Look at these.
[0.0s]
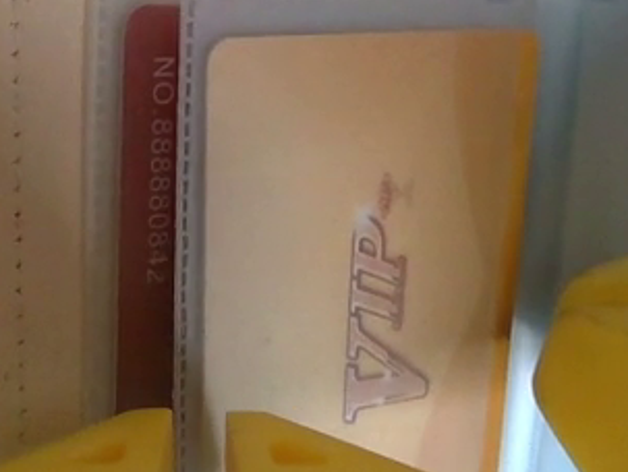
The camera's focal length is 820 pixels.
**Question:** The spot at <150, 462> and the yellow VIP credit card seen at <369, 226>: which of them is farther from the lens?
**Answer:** the yellow VIP credit card seen at <369, 226>

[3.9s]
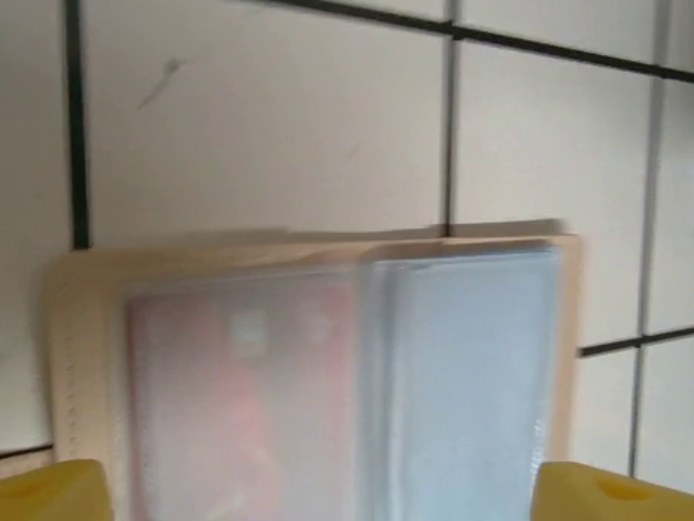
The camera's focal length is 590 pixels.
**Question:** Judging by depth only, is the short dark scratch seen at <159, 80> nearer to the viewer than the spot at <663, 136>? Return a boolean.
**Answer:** true

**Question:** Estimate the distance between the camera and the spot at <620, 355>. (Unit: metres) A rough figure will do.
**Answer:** 0.22 m

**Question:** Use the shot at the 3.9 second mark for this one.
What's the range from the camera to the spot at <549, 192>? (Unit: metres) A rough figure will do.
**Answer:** 0.19 m

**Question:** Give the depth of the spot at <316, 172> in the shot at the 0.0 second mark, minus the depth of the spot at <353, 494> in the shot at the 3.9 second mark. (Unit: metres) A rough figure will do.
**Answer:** -0.05 m

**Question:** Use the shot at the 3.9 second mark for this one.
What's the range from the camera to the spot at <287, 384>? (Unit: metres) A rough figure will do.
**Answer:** 0.14 m

